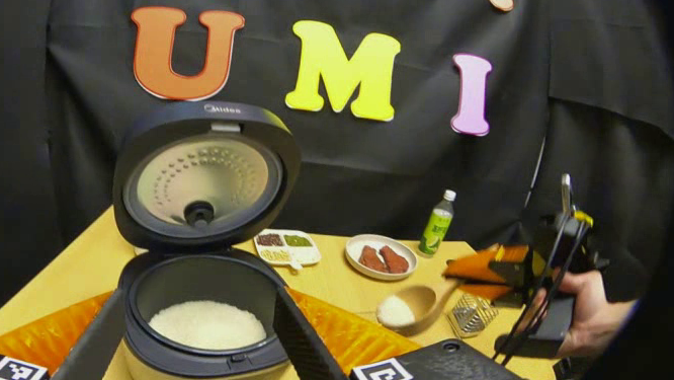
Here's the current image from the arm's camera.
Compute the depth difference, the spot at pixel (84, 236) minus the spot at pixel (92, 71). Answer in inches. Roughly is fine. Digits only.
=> -3
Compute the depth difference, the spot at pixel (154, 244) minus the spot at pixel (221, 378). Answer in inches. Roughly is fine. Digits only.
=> 4
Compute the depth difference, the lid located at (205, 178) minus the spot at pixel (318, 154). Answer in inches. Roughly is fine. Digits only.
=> -22
